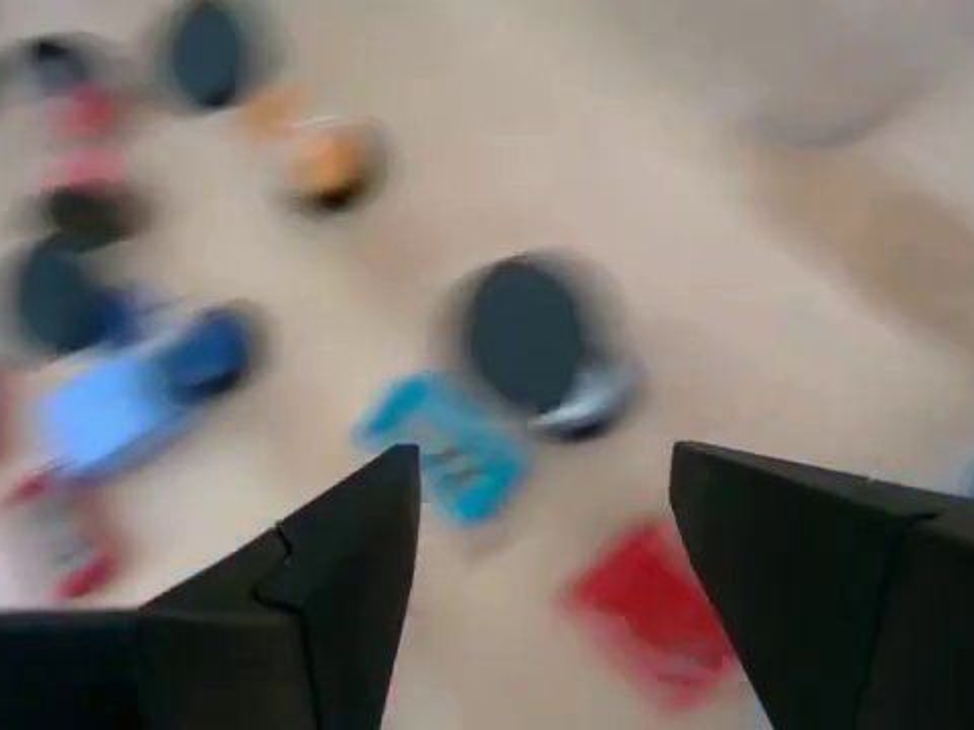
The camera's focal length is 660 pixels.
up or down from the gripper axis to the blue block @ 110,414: Down.
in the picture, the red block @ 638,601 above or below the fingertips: Below.
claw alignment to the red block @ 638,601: Right: 4.2 cm / down: 10.9 cm.
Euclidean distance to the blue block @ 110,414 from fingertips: 27.2 cm.
